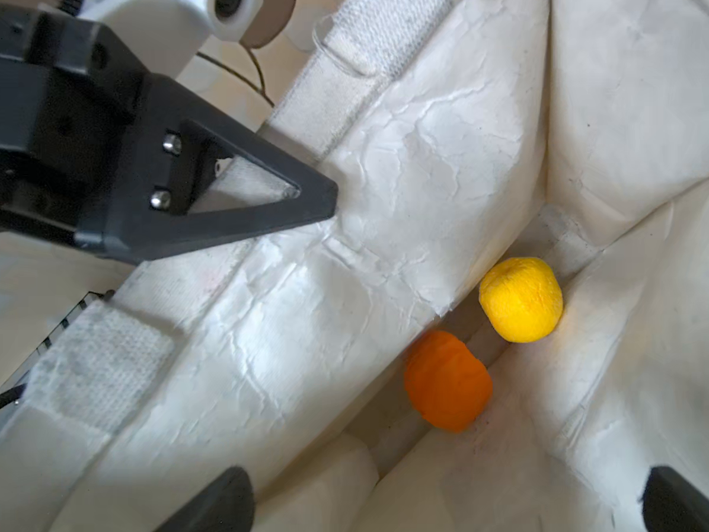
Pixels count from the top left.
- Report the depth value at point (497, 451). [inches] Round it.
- 11 inches
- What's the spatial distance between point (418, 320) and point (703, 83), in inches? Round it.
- 7 inches
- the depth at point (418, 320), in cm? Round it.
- 23 centimetres
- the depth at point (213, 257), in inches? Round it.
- 7 inches
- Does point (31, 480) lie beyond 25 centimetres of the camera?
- no
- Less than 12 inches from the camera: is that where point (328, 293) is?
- yes
